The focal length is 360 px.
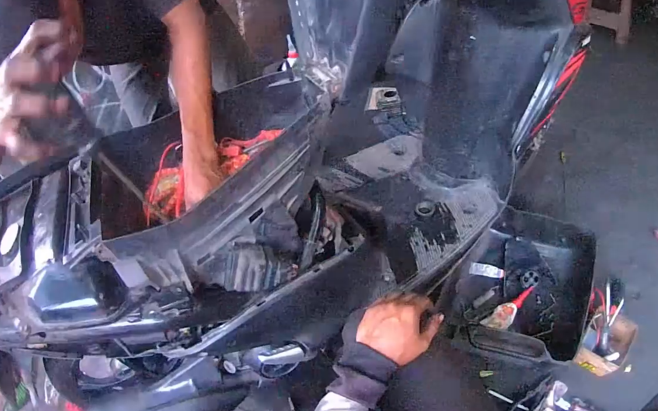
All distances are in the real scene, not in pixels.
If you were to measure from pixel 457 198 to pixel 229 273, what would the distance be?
0.541 meters

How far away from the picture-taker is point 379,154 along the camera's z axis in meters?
0.927

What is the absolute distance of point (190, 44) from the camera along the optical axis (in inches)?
18.18

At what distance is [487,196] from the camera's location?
0.760 m

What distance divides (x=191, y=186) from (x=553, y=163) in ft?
3.617

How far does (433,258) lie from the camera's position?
27.29 inches

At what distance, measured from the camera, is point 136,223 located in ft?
1.530

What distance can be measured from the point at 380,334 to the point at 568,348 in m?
0.563

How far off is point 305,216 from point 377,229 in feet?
0.866

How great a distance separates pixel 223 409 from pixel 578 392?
0.815 m

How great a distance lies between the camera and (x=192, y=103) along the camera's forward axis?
47.6 cm

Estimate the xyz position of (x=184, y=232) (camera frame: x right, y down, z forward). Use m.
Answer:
(-0.176, 0.035, 0.409)

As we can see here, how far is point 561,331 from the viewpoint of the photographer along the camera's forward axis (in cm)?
71.6

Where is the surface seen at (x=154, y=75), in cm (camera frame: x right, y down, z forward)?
(-45.7, -30.2, 78.9)

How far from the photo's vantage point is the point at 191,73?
1.547 feet

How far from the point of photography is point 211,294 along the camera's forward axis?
1.544 feet

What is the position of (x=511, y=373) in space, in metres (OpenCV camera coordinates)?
(0.418, 0.431, 0.728)
